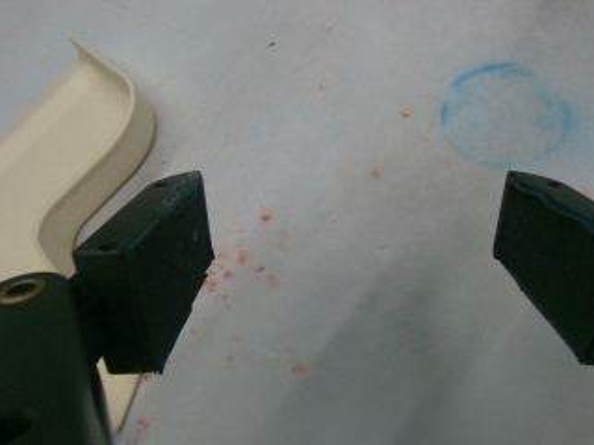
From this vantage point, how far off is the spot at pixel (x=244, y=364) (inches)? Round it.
approx. 5 inches

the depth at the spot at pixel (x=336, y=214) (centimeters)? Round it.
approx. 15 centimeters

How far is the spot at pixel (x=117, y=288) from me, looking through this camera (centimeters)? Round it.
approx. 8 centimeters

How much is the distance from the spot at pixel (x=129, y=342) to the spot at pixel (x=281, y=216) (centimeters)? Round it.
approx. 9 centimeters

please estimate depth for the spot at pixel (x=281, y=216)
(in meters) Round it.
approx. 0.16 meters

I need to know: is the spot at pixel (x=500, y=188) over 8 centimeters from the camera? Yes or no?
yes

